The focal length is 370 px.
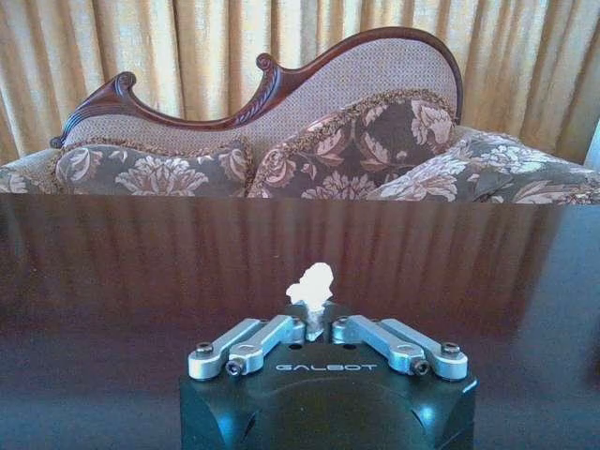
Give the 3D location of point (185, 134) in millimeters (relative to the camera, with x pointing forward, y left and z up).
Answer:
(1486, 451, 378)

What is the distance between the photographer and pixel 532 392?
0.182 m

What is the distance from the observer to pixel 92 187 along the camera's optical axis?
1271 mm

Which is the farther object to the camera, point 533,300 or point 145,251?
point 145,251

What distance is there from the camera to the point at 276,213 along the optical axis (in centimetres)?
38.6

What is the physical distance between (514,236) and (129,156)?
4.240 ft

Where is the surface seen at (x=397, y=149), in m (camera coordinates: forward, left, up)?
(1.274, -0.350, 0.272)

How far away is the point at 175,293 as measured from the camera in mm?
248

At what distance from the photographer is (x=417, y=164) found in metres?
1.275

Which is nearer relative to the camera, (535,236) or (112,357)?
(112,357)

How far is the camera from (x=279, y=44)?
6.166 ft

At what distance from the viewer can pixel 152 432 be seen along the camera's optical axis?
15.8cm

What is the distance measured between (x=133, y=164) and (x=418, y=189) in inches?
38.44

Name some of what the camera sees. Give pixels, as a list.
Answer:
- white scrap (311, 284)

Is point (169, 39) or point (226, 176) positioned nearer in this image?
point (226, 176)

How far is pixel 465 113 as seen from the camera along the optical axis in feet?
6.793

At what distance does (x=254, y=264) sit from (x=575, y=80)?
2.480 metres

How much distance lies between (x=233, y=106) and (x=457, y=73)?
114.3 centimetres
